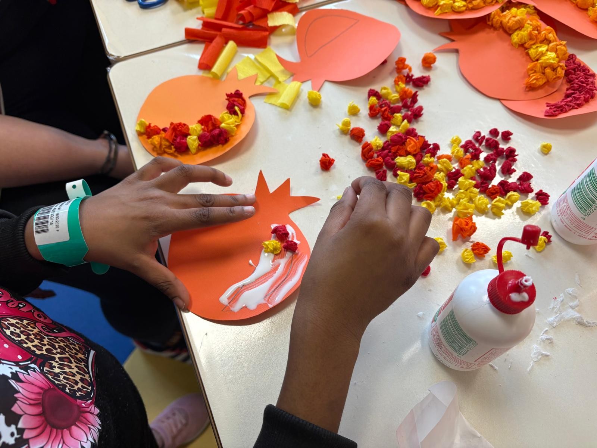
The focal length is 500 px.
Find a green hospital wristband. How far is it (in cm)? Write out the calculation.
Position in the image: (64, 230)
Edge pixels: (65, 265), (67, 184)
Apparent size = √((67 − 65)² + (265 − 184)²) = 81 px
Physical size ≈ 7.0 cm
Depth = focal length × physical size / apparent size = 500 × 7.0 / 81 = 43.2 cm
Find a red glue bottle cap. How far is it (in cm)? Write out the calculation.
Position in the image: (513, 280)
Edge pixels: (506, 313), (529, 224)
Apparent size = √((529 − 506)² + (313 − 224)²) = 92 px
Physical size ≈ 5.8 cm
Depth = focal length × physical size / apparent size = 500 × 5.8 / 92 = 31.5 cm
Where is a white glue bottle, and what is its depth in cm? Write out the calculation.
Position in the image: (485, 313)
Edge pixels: (446, 365), (540, 229)
Apparent size = √((540 − 446)² + (365 − 229)²) = 165 px
Physical size ≈ 11.3 cm
Depth = focal length × physical size / apparent size = 500 × 11.3 / 165 = 34.2 cm
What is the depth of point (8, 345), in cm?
37.7
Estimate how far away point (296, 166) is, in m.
0.492
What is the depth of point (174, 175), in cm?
46.0
